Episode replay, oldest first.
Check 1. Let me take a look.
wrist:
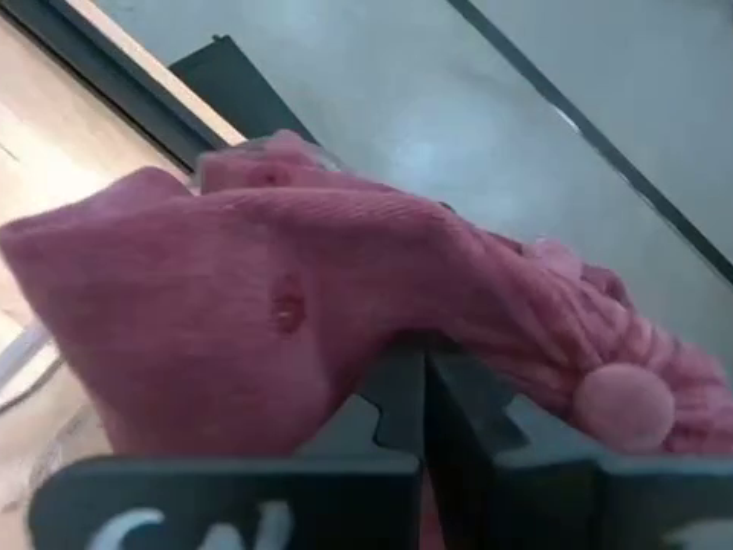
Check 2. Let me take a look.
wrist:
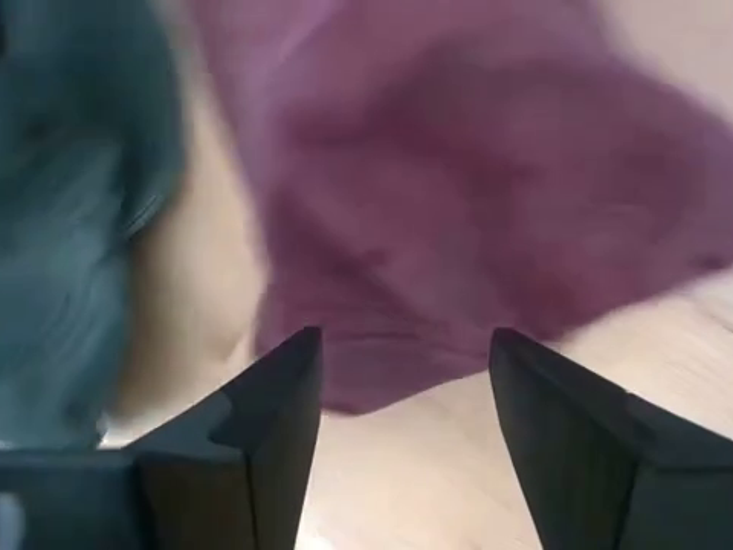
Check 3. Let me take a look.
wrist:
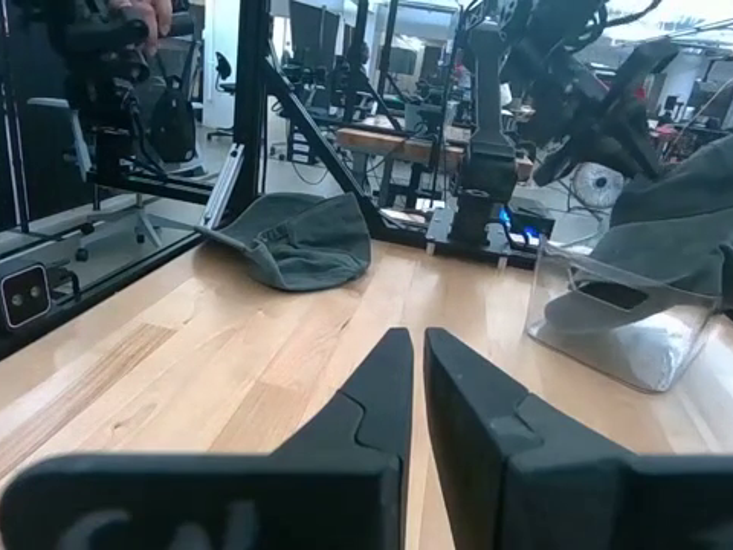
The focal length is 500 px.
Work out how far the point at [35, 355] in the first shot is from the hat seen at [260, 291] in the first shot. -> The real-world distance between the point at [35, 355] in the first shot and the hat seen at [260, 291] in the first shot is approximately 15.9 centimeters.
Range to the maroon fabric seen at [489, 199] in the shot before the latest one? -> Looking through the camera, the maroon fabric seen at [489, 199] in the shot before the latest one is about 19.0 centimeters away.
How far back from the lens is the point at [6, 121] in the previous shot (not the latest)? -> The camera is separated from the point at [6, 121] in the previous shot (not the latest) by 19.2 centimeters.
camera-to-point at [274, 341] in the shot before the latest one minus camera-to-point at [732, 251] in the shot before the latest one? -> Taking the point at [732, 251] in the shot before the latest one as the reference, the point at [274, 341] in the shot before the latest one is farther away by 4.5 centimeters.
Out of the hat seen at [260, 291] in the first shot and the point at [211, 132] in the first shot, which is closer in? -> Of the point at [211, 132] in the first shot and the hat seen at [260, 291] in the first shot, the one nearer the lens is the hat seen at [260, 291] in the first shot.
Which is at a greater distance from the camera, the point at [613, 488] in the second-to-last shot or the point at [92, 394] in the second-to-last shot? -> Ranking the point at [613, 488] in the second-to-last shot and the point at [92, 394] in the second-to-last shot by depth, the farther comes out as the point at [92, 394] in the second-to-last shot.
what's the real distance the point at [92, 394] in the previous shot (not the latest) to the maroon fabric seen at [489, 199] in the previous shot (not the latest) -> Between the point at [92, 394] in the previous shot (not the latest) and the maroon fabric seen at [489, 199] in the previous shot (not the latest), the distance is 17.6 centimeters.
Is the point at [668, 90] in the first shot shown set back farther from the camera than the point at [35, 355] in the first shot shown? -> yep
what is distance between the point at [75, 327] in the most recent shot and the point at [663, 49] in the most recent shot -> As the crow flies, the point at [75, 327] in the most recent shot to the point at [663, 49] in the most recent shot is 59.3 centimeters.
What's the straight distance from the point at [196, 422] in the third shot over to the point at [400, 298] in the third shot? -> distance from the point at [196, 422] in the third shot to the point at [400, 298] in the third shot is roughly 32.0 centimeters
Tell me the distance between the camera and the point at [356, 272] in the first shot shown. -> Relative to the camera, the point at [356, 272] in the first shot shown sits at a depth of 10.0 centimeters.
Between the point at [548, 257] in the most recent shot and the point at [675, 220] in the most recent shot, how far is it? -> Taking depth into account, the point at [675, 220] in the most recent shot and the point at [548, 257] in the most recent shot are 11.8 centimeters apart.
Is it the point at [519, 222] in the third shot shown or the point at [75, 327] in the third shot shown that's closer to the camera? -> Looking at the point at [519, 222] in the third shot shown and the point at [75, 327] in the third shot shown, the camera sits closer to the point at [75, 327] in the third shot shown.
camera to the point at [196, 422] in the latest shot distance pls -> The estimated depth of the point at [196, 422] in the latest shot from the camera is 35.5 centimeters.
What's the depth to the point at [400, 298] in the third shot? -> The camera sees the point at [400, 298] in the third shot at a depth of 61.8 centimeters.
